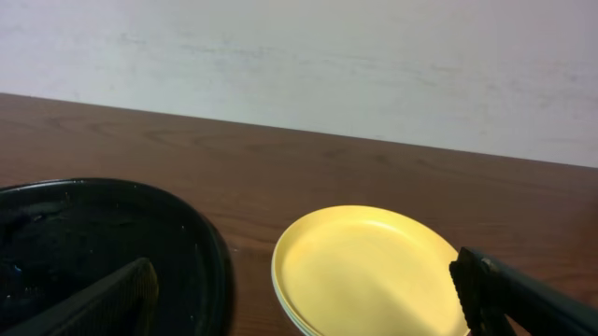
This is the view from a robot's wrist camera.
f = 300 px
what's the forward distance to the yellow plate near 362,280 from the fingertips along the gripper's pointing direction
[cm] Round it.
Answer:
15 cm.
Report the horizontal and vertical correction that brings the gripper in line with the yellow plate near 362,280. [cm] Round it.
Answer:
Right: 6 cm, down: 15 cm.
